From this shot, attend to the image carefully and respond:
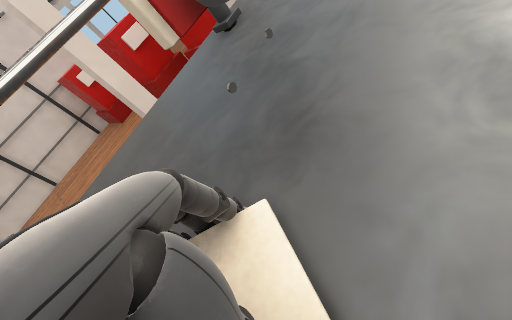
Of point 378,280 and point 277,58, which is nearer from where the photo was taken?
point 378,280

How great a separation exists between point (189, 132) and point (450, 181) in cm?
31.1

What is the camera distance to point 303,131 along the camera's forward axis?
0.239 metres

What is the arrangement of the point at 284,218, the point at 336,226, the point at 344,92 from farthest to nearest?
the point at 344,92
the point at 284,218
the point at 336,226

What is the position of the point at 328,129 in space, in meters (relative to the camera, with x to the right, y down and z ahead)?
(0.061, -0.026, 0.223)

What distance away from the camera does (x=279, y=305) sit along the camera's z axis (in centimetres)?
13.4

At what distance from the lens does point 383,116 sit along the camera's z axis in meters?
0.198

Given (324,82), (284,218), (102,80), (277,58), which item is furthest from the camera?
(102,80)

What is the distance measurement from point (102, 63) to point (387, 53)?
154.1cm

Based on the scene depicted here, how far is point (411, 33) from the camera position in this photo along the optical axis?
0.232 metres

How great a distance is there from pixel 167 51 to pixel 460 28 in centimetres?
365.8

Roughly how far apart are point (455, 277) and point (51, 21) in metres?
1.682

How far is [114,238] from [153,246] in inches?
0.49

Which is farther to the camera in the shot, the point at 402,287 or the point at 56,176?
the point at 56,176

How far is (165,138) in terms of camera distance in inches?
16.31

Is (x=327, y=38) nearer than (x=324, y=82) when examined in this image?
No

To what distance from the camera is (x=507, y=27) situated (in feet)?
0.594

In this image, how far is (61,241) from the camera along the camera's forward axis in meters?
0.062

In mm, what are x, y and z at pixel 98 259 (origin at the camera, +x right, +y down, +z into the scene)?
(-37, 24, 63)

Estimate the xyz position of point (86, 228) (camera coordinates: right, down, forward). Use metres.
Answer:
(-0.044, 0.018, 0.068)

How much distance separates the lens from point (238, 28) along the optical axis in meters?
0.525

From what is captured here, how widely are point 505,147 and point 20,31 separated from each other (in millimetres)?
5114

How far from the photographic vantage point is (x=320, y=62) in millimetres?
288
